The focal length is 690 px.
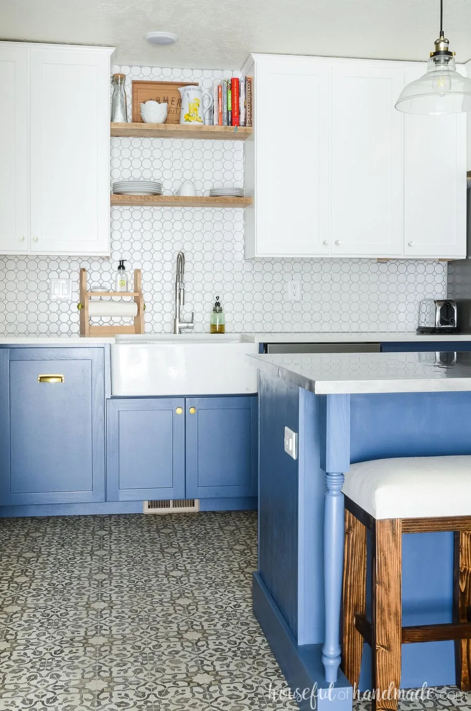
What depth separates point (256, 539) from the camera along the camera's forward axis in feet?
11.0

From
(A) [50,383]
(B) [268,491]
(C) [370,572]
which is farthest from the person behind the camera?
(A) [50,383]

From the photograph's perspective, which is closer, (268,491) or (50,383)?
(268,491)

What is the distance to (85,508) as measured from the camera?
3684 millimetres

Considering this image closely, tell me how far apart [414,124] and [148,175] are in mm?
1612

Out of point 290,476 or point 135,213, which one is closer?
point 290,476

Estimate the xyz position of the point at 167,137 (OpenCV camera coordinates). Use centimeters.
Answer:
(-41, -132, 418)

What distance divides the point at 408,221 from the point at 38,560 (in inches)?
108

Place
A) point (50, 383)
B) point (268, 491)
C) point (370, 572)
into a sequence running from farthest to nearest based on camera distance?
point (50, 383) > point (268, 491) > point (370, 572)

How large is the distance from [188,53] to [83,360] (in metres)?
1.85

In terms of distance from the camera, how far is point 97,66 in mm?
3822

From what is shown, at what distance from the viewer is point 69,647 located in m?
2.22

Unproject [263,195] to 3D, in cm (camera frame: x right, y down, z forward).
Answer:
(16, -91, 394)

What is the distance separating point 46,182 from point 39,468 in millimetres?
1549

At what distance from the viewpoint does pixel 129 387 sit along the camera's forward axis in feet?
11.9

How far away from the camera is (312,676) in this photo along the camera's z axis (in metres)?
1.75

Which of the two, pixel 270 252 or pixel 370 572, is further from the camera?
pixel 270 252

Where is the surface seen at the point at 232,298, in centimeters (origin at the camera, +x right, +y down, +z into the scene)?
(-2, -36, 434)

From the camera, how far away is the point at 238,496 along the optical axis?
377 cm

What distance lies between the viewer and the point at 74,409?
3.62 m

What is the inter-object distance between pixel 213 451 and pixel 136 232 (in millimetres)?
1445

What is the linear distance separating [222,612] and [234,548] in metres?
0.71

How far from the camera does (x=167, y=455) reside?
3686mm
